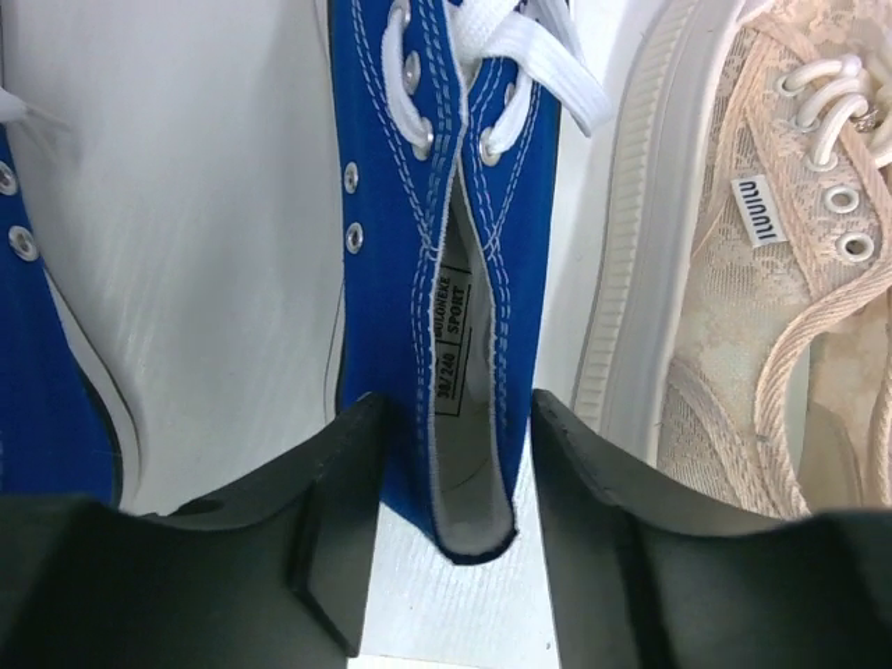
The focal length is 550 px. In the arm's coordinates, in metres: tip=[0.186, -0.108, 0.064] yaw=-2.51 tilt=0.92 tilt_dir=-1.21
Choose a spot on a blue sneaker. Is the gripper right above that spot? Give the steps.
Blue sneaker: at (450, 89)
Going straight down, the gripper lands at: (456, 405)
Gap right in the picture ≈ -0.014 m
Gap up in the picture ≈ 0.069 m
Picture right, in the arm's axes = (cos(yaw), sin(yaw)) = (cos(-2.51), sin(-2.51)) = (-0.807, -0.590)
Picture up, in the arm's axes = (-sin(yaw), cos(yaw)) = (0.590, -0.807)
Move = gap right · picture right + gap up · picture up = -0.014 · (-0.807, -0.590) + 0.069 · (0.590, -0.807) = (0.052, -0.047) m
Target = tip + move = (0.186, -0.108) + (0.052, -0.047) = (0.238, -0.155) m
Distance to move = √(0.052² + (-0.047)²) = 0.070 m
Lined up (within 0.02 m)? 0.070 ≥ 0.02, so no
